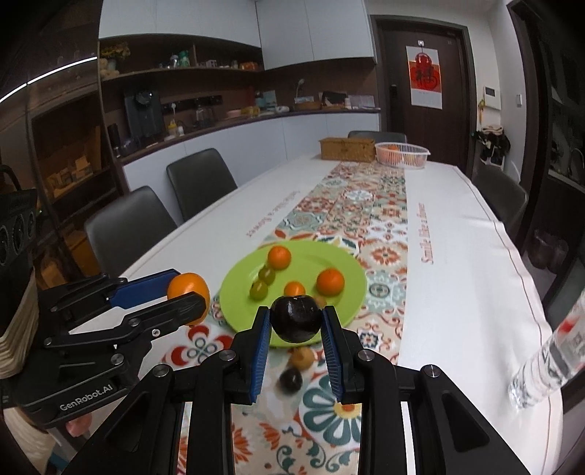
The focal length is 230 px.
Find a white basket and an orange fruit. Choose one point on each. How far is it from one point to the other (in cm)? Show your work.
White basket: at (395, 154), depth ≈ 84.2 cm
Orange fruit: at (329, 281), depth ≈ 30.7 cm
Difference across the image ≈ 59.6 cm
Depth difference = 84.2 − 30.7 = 53.5 cm
Straight-line distance = √(difference across the image² + depth difference²) = √(59.6² + 53.5²) = 80.1 cm
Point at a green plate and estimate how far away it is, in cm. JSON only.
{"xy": [311, 256], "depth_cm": 39.0}
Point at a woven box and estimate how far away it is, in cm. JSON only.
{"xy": [333, 149], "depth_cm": 97.6}
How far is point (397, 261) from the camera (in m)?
0.369
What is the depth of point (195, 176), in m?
1.048
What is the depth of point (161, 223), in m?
0.826
